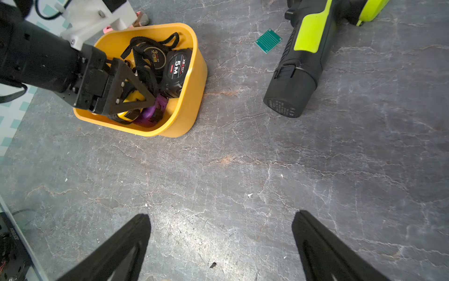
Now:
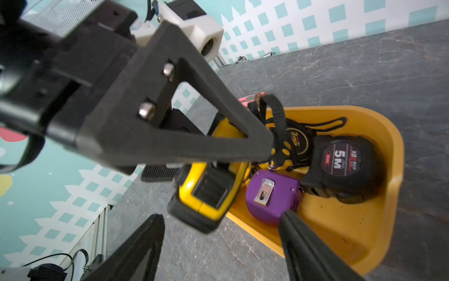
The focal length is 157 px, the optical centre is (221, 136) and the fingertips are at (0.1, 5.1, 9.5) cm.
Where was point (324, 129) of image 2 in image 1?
[172, 44]
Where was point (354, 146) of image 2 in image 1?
[185, 56]
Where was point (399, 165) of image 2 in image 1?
[192, 60]
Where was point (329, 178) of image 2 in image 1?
[170, 82]
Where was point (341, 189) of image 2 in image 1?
[176, 87]
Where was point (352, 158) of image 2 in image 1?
[182, 65]
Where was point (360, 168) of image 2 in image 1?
[184, 71]
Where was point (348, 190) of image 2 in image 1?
[179, 86]
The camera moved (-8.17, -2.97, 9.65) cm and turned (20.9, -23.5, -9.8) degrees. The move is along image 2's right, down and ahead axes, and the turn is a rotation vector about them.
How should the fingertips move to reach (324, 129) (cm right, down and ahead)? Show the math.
Same point in image 1: (172, 44)
Lens distortion: small
Without the rotation = (172, 44) rotated by (-20.9, 23.5, 9.8) degrees = (250, 111)
Parallax in x = 250 − 324 = -74 px
Pixels from centre = 250 − 221 = 29 px
Depth = (focal length × move right − pixels from centre × move ahead) ÷ parallax = (157 × (-8.17) − 29 × 9.65) ÷ (-74) = (-1282.69 − 279.85) ÷ (-74) = -1562.54 ÷ (-74) = 21.1 cm
Right of the camera = (x − centre x) × depth ÷ focal length = (324 − 221) × 21.1 ÷ 157 = 13.8 cm
Down from the camera = (y − centre y) × depth ÷ focal length = (129 − 136) × 21.1 ÷ 157 = -0.9 cm
From the fingertips = (right, down, depth) − fingertips = (13.8, -0.9, 21.1) − (0.1, 5.1, 9.5) = (13.7, -6.0, 11.6) cm
Between the fingers? no
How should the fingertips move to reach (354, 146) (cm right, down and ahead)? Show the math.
Same point in image 1: (185, 56)
Lens distortion: small
Without the rotation = (185, 56) rotated by (-20.9, 23.5, 9.8) degrees = (259, 120)
Parallax in x = 259 − 354 = -95 px
Pixels from centre = 259 − 221 = 38 px
Depth = (focal length × move right − pixels from centre × move ahead) ÷ parallax = (157 × (-8.17) − 38 × 9.65) ÷ (-95) = (-1282.69 − 366.7) ÷ (-95) = -1649.39 ÷ (-95) = 17.4 cm
Right of the camera ≈ 14.9 cm
Down from the camera ≈ 1.1 cm
From the fingertips = (right, down, depth) − fingertips = (14.9, 1.1, 17.4) − (0.1, 5.1, 9.5) = (14.8, -4.0, 7.9) cm
Between the fingers? no
